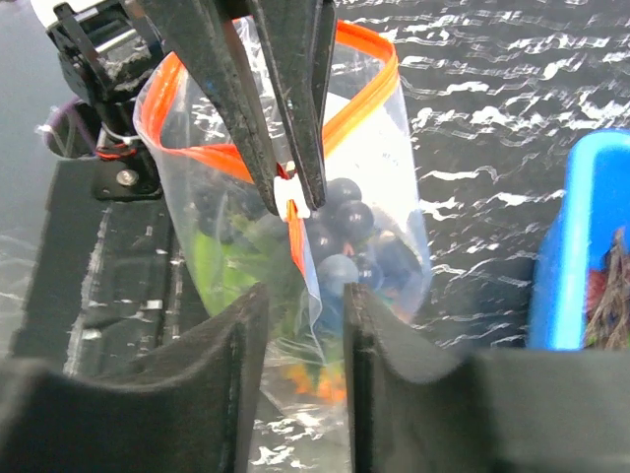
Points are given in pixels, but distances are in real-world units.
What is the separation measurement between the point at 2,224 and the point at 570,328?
0.490 m

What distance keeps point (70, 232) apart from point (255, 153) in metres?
0.356

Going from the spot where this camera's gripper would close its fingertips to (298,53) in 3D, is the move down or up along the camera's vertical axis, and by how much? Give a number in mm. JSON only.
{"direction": "up", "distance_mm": 68}

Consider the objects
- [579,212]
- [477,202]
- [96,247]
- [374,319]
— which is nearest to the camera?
[374,319]

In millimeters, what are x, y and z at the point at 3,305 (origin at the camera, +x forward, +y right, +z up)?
(375, -271, -60)

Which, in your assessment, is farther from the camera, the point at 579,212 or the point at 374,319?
the point at 579,212

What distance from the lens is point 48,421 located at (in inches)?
1.76

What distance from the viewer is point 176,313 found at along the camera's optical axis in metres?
0.379

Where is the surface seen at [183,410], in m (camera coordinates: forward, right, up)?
(0.078, -0.024, -0.032)

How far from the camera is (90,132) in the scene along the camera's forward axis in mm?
483

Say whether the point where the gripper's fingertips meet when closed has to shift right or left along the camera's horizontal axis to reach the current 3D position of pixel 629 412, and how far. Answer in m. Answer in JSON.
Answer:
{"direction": "right", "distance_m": 0.027}

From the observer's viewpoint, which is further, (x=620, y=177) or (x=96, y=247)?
(x=96, y=247)

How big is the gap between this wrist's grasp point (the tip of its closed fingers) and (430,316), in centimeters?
25.9

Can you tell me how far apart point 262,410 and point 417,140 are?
33.3 cm

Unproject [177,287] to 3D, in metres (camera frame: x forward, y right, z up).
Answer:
(0.392, -0.125, -0.046)

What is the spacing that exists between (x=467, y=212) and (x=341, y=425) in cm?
24.6

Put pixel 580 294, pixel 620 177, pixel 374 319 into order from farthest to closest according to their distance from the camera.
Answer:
pixel 620 177
pixel 580 294
pixel 374 319

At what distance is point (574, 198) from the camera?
0.966ft

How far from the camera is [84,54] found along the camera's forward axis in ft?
1.165

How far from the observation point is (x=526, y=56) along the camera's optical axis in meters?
0.578

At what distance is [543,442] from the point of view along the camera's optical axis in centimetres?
3.8

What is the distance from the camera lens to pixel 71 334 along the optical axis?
363 millimetres

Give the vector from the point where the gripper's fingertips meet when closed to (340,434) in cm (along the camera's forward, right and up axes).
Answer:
(18.1, 2.3, -13.6)

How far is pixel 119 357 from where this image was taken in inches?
14.08

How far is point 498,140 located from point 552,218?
4.48 inches

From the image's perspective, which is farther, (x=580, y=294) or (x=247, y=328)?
(x=580, y=294)

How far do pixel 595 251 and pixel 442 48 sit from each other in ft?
1.123
